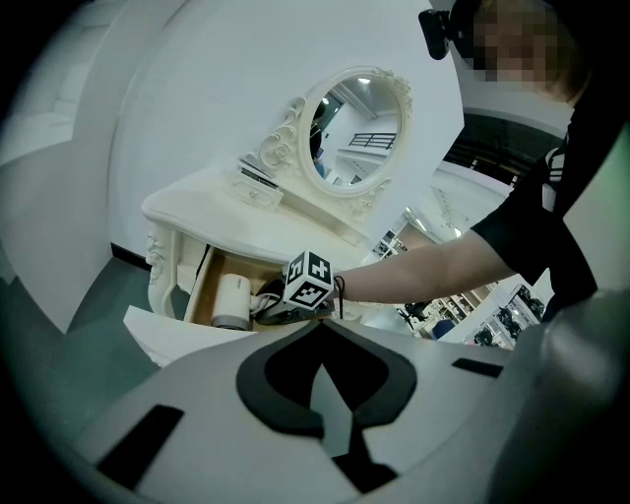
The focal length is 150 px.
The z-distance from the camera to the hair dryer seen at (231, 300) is 25.2 cm.
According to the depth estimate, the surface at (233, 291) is 26.7 cm from the camera.
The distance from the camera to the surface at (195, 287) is 20.9 cm.
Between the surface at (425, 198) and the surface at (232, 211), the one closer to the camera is the surface at (232, 211).
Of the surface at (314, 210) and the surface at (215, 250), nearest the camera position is the surface at (215, 250).
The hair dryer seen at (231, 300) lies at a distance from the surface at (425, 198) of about 502.3 cm.
